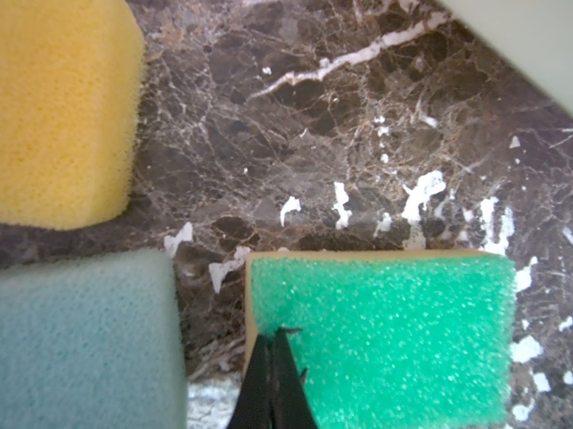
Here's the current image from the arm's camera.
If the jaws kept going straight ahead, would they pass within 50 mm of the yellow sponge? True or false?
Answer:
False.
